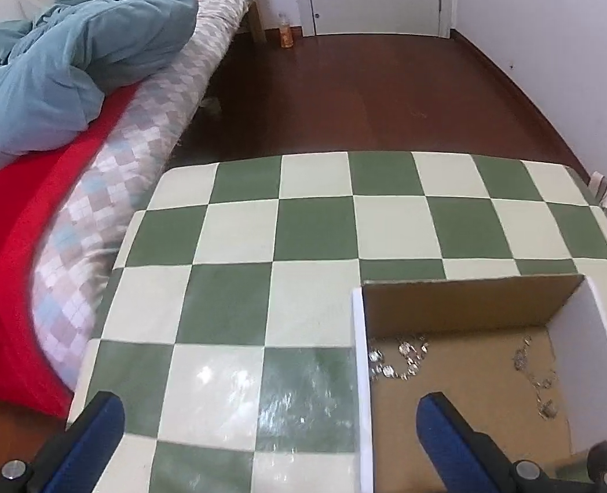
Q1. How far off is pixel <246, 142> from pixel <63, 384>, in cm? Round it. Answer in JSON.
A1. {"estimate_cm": 104}

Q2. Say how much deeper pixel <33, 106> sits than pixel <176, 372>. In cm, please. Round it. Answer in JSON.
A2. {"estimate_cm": 10}

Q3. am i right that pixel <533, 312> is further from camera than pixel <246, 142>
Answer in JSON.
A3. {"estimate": false}

